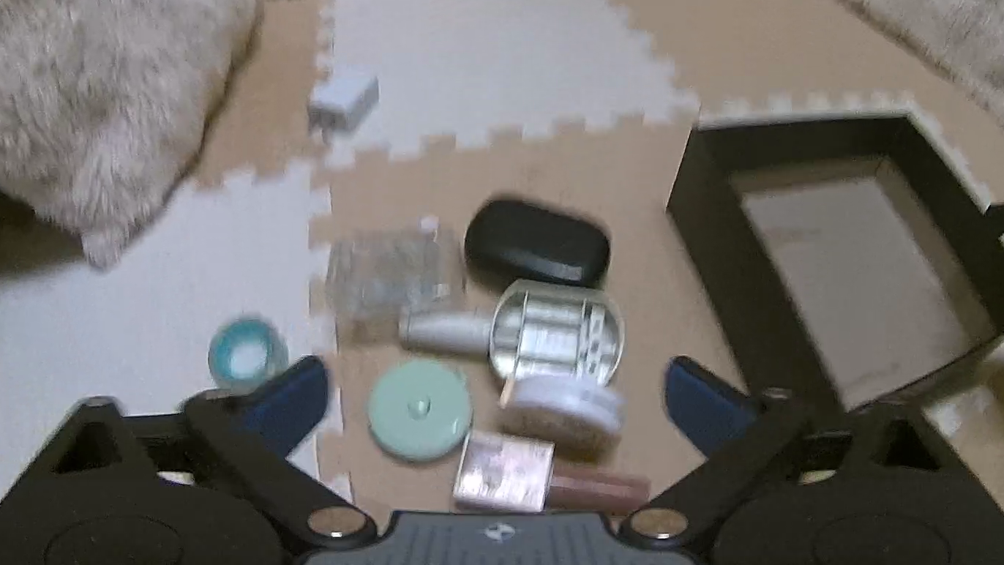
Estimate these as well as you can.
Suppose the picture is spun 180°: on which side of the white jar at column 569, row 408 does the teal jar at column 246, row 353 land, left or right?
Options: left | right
right
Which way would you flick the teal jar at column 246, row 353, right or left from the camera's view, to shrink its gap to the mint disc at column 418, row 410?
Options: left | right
right
